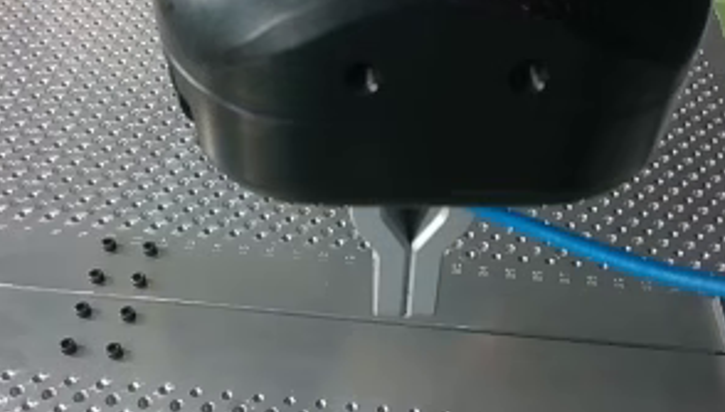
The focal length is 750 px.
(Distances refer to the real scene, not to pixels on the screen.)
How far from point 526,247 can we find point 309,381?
20.4cm

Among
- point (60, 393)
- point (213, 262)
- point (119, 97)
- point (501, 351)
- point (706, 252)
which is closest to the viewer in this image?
point (60, 393)

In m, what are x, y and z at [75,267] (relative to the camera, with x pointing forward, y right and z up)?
(0.534, -0.206, -0.044)

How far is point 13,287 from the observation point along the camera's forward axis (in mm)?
518

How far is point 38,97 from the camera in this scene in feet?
2.184

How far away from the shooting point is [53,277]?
52.6 centimetres

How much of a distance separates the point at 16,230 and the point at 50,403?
0.157 m

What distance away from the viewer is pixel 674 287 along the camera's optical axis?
55.0 centimetres

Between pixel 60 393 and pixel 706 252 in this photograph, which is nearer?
pixel 60 393

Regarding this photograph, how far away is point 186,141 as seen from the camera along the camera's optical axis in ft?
2.092

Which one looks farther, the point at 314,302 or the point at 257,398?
the point at 314,302

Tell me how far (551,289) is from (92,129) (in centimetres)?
39.9

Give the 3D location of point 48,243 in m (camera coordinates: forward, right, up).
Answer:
(0.549, -0.231, -0.027)

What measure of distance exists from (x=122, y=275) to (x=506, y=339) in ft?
0.904

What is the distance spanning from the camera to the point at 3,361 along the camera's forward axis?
475mm

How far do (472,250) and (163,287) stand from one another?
0.754ft

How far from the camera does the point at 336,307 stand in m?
0.524

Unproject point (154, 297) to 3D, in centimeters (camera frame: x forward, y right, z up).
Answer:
(52.0, -14.6, -6.4)

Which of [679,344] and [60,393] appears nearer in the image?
[60,393]

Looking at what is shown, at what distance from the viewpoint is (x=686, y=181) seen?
64.0 centimetres

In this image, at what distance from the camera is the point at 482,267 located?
558 millimetres

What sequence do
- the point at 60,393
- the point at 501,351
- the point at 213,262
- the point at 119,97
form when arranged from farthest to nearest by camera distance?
1. the point at 119,97
2. the point at 213,262
3. the point at 501,351
4. the point at 60,393

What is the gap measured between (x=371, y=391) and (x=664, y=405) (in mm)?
191
